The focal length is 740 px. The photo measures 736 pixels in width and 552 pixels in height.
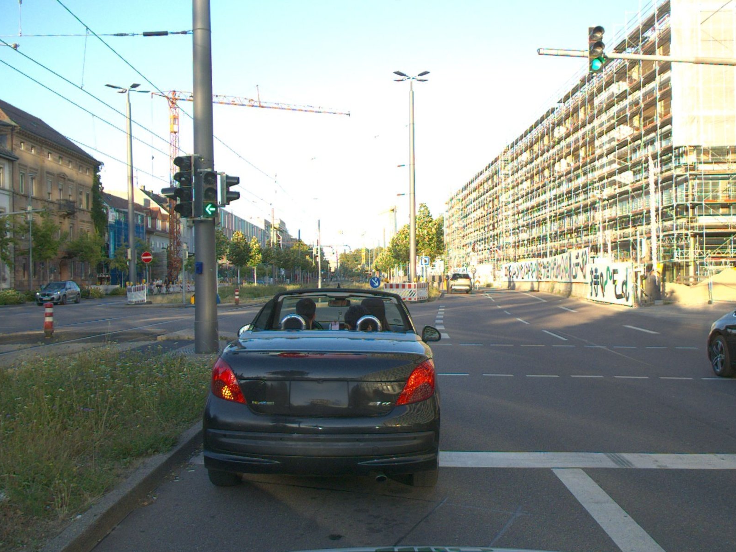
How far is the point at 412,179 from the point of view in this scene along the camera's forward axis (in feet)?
139

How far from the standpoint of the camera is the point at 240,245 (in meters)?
67.4

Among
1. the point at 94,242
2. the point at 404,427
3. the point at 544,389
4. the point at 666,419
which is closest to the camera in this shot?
the point at 404,427

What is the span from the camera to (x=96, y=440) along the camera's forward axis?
6406 millimetres

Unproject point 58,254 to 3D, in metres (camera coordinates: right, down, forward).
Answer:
(-26.67, -1.79, 65.09)

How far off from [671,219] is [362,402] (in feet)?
185

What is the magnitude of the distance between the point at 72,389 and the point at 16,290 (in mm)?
66609

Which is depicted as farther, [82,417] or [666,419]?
[666,419]

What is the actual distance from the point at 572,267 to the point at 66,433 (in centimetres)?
4748

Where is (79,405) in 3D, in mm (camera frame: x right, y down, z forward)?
(-2453, 1052, 6414)

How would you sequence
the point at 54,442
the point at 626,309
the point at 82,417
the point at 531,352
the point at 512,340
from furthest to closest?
the point at 626,309 → the point at 512,340 → the point at 531,352 → the point at 82,417 → the point at 54,442

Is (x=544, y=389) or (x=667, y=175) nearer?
(x=544, y=389)

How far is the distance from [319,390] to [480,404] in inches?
174

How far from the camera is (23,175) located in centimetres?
7029

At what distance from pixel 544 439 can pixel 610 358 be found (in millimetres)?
7841

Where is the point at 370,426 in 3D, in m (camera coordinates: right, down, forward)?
(0.02, 0.95, 4.91)

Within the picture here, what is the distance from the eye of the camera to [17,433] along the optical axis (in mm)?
6461

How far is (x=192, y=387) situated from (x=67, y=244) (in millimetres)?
72423

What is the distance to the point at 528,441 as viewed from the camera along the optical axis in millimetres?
6849

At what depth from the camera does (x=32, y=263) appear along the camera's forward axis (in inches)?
2529

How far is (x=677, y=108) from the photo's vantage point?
52.6 meters

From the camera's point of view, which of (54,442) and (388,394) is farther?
(54,442)

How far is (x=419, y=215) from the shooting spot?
46777 millimetres
